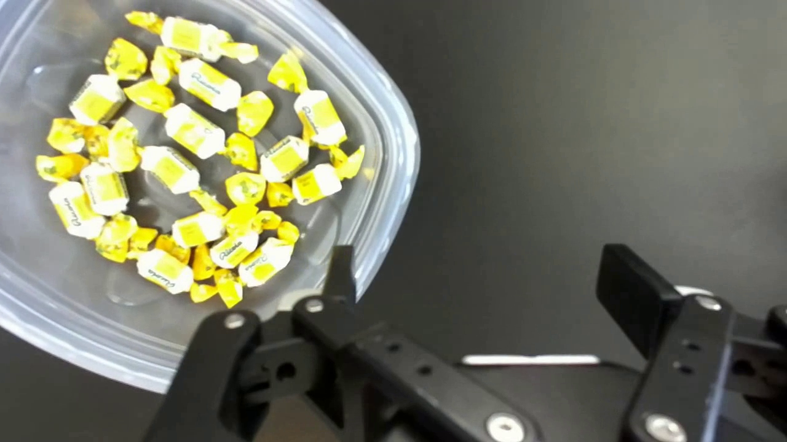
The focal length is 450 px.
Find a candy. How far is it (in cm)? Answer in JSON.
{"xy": [102, 180], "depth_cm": 21.1}
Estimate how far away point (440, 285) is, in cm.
25.4
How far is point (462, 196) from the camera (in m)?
0.24
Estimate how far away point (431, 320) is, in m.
0.26
